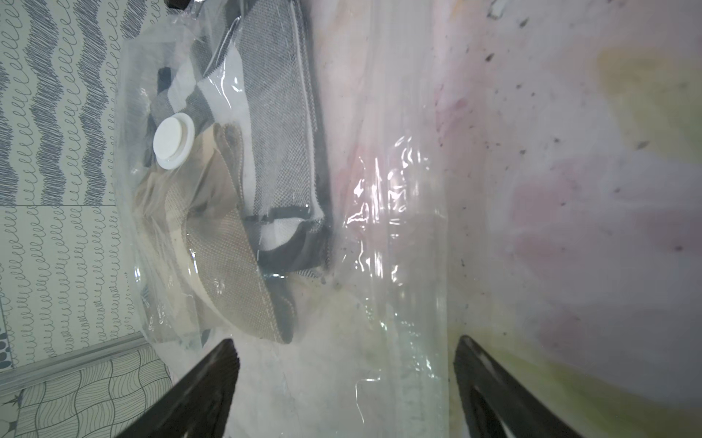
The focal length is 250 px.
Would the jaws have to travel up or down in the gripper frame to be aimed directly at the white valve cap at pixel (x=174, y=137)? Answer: up
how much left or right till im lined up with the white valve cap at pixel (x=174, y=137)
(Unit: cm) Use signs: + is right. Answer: -15.7
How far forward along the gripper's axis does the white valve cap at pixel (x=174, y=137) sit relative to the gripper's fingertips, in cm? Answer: 16.6
